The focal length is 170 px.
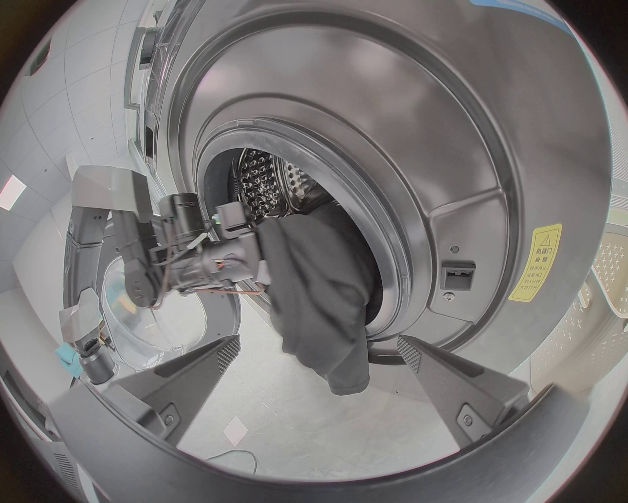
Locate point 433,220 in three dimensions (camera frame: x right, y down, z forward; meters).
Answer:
(0.066, -0.017, 0.083)

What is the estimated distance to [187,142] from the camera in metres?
0.159

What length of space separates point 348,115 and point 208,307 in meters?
0.419

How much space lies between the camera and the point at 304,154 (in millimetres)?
96

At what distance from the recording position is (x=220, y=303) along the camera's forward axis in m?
0.342

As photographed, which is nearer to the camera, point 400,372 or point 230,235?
point 230,235

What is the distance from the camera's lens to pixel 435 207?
0.255 ft

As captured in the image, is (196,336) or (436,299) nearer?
(436,299)

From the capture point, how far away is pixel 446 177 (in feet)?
0.211

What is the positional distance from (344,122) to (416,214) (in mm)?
64

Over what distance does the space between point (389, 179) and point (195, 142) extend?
0.214 m

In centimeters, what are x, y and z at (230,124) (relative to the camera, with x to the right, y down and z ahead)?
(-7.0, -10.4, 11.1)

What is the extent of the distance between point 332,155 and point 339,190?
0.071 feet

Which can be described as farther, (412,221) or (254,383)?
(254,383)

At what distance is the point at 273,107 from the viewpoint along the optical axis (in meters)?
0.088

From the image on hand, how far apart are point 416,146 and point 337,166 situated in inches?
1.77

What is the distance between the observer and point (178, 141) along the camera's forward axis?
165 millimetres

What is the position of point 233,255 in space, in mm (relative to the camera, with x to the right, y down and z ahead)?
(-86, 4, 169)

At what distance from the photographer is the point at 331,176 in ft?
0.321

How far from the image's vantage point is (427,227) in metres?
0.087

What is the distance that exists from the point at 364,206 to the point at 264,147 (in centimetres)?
8.1

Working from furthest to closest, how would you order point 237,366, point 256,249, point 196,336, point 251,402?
point 237,366 → point 251,402 → point 196,336 → point 256,249

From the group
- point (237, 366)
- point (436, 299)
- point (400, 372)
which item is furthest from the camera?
point (237, 366)
